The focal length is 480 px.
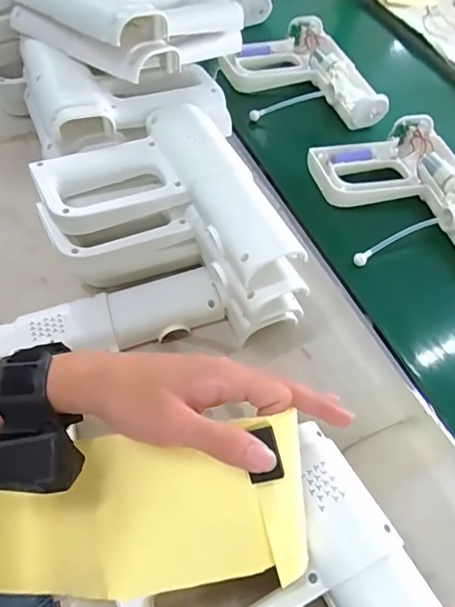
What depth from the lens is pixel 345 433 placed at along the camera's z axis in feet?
1.380

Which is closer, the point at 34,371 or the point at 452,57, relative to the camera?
the point at 34,371

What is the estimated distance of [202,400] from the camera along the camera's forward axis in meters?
0.287

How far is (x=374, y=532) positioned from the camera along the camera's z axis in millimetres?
320

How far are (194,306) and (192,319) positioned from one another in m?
0.013

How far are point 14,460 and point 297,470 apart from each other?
0.574ft

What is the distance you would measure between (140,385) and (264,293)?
0.497 ft

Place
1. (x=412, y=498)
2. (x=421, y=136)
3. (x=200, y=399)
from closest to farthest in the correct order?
(x=200, y=399) → (x=412, y=498) → (x=421, y=136)

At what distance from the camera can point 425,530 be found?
0.384 meters

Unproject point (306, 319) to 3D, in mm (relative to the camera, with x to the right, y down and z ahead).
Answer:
(79, 16, 478)

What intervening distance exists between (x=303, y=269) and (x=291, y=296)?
0.079 meters

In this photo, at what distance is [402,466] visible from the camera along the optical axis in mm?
407

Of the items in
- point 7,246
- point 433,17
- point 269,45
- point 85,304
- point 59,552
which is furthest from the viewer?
point 433,17

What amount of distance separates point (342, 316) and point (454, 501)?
0.626ft

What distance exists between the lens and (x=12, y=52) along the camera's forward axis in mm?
575

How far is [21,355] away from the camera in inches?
12.34

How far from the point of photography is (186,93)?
49.6 cm

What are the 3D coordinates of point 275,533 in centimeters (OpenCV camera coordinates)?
(3.0, 14.4, 30.0)

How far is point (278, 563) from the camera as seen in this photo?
0.296 meters

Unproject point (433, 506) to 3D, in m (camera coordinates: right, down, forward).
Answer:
(0.170, 0.167, 0.392)

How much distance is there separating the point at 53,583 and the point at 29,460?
0.337 ft

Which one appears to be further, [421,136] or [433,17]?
[433,17]
